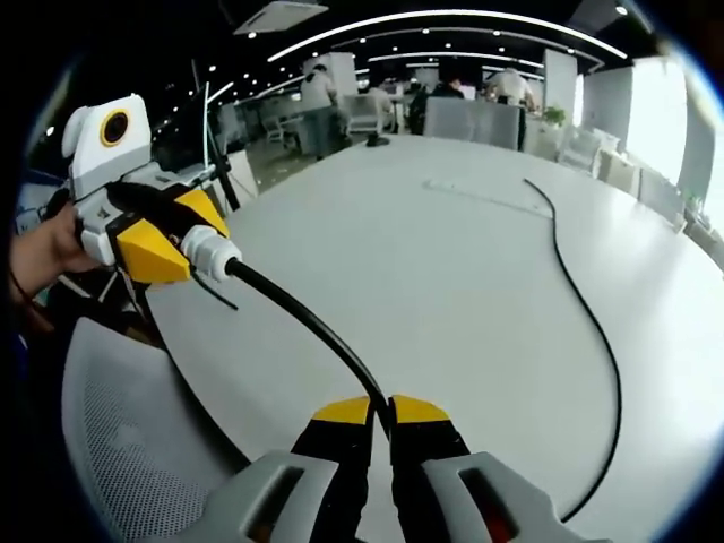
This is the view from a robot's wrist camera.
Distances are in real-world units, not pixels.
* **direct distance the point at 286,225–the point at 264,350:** 285 mm
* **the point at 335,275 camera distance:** 331 mm
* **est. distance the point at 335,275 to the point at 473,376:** 220 mm
